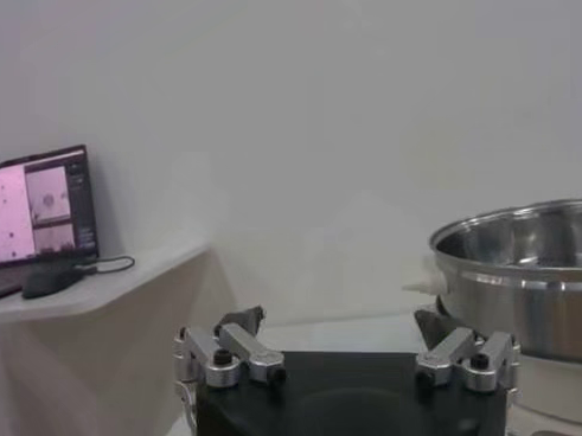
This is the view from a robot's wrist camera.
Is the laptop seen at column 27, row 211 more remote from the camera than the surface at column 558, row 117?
Yep
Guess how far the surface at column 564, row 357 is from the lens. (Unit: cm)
Around 27.1 centimeters
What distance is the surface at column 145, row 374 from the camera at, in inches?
Around 38.8 inches
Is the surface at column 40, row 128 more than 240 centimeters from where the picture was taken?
Nope
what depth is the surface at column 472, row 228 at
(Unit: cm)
Around 48.4 centimeters
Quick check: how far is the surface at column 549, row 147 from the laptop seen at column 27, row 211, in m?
Around 1.112 meters
